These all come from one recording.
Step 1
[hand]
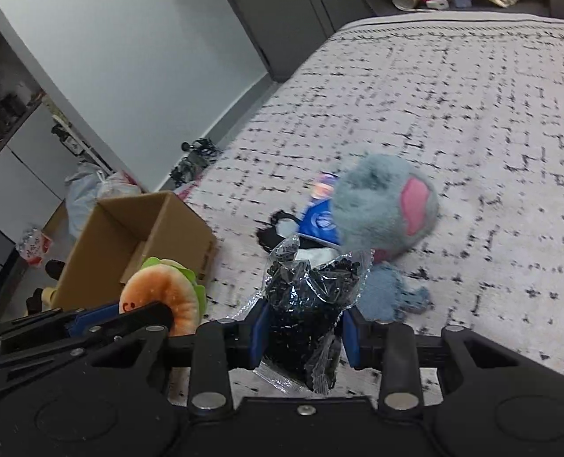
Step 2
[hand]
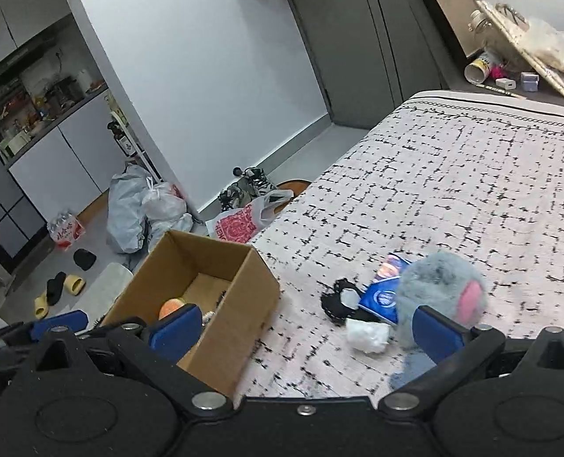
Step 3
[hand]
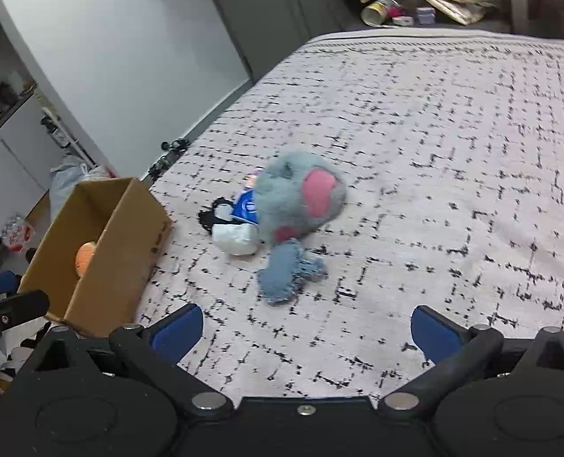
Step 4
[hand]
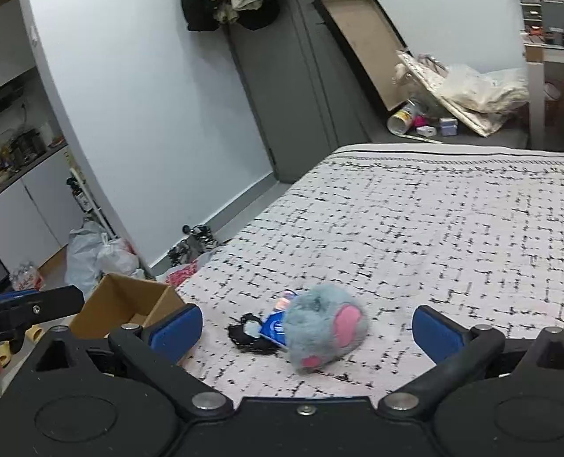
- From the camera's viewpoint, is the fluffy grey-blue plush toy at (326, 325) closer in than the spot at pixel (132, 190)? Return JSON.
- {"value": true}
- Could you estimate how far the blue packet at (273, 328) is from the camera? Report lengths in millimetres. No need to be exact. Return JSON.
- {"value_mm": 400}
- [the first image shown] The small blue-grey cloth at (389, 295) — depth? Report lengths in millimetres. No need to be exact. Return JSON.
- {"value_mm": 239}
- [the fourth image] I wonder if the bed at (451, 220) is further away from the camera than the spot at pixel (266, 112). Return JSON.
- {"value": false}
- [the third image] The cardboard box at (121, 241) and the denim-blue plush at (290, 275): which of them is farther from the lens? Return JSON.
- {"value": "cardboard box"}
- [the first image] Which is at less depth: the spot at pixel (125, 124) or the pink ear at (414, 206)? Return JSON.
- {"value": "pink ear at (414, 206)"}
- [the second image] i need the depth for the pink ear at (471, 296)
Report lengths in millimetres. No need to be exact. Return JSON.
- {"value_mm": 260}
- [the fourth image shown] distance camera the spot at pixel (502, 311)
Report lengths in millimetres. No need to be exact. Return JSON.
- {"value_mm": 285}
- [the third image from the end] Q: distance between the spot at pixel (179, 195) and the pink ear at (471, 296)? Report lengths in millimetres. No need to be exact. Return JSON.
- {"value_mm": 1367}
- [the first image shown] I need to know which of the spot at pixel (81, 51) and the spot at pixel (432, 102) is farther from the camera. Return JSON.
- {"value": "spot at pixel (81, 51)"}
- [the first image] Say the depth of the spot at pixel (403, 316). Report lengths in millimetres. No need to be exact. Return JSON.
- {"value_mm": 239}
